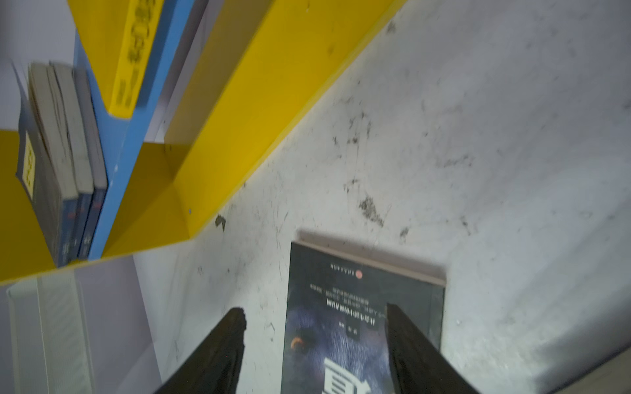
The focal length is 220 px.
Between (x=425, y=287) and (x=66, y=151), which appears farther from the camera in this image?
(x=66, y=151)

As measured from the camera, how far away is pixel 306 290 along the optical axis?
0.761 feet

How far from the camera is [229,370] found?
0.080 m

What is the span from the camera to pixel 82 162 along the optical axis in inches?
7.28

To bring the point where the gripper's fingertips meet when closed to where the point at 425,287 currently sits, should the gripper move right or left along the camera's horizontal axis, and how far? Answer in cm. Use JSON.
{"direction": "right", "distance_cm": 8.4}

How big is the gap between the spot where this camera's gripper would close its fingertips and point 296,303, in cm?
16.2

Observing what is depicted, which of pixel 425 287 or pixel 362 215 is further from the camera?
pixel 362 215

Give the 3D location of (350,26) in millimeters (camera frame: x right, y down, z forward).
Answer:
(33, -132, 188)

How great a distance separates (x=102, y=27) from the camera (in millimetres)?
121

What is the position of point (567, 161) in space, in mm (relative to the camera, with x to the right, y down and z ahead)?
(145, -16, 125)

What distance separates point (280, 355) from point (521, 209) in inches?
11.60

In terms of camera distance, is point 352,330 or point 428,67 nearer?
point 428,67

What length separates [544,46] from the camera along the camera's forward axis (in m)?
0.128

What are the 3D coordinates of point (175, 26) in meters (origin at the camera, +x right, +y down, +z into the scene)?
(-0.070, -0.079, 0.113)

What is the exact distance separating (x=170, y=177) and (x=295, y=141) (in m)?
0.312

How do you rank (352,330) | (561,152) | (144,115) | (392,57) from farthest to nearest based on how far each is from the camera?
(352,330) → (392,57) → (144,115) → (561,152)

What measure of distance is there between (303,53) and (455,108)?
147 mm

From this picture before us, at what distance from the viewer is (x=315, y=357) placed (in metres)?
0.228

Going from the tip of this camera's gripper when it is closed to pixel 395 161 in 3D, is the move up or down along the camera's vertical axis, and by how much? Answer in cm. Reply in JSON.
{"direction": "up", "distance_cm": 7.3}

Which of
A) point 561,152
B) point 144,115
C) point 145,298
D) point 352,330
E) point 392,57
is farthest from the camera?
point 145,298

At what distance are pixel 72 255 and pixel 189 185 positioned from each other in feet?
0.540

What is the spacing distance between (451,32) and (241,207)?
28.6 centimetres

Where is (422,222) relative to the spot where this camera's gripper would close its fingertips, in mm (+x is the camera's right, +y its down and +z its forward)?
(88, -27, 79)

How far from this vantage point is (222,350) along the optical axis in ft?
0.239

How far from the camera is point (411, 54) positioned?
6.74 inches

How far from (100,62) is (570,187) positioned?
0.278m

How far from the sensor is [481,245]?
5.94 inches
